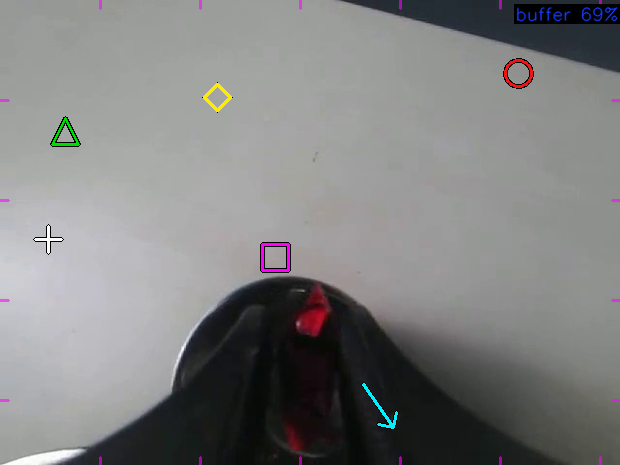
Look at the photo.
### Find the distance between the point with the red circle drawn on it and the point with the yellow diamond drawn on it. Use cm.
About 16.3cm apart.

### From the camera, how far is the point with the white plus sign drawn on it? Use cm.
The depth is 25.8cm.

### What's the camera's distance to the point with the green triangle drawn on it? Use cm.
It's 28.4cm away.

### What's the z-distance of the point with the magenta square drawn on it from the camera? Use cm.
It's roughly 23.2cm from the lens.

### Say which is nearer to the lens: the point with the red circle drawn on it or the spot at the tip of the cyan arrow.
The spot at the tip of the cyan arrow is nearer the lens.

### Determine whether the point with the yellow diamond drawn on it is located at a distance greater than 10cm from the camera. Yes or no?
Yes

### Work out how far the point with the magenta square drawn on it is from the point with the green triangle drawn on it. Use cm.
About 15.4cm apart.

